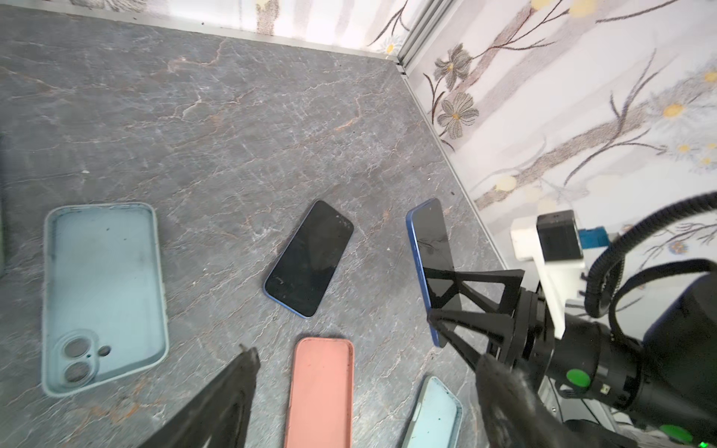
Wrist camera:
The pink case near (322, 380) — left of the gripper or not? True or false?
True
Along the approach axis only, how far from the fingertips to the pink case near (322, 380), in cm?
I'd say 12 cm.
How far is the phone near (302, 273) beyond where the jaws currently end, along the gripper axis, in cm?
Still 20 cm.
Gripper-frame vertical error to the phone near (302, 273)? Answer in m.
Move the gripper 0.11 m down.
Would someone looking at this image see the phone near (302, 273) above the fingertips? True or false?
True.
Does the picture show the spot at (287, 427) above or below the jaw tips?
In the picture, the spot at (287, 427) is below the jaw tips.
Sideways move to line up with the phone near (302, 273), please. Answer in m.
Around 0.08 m to the left.
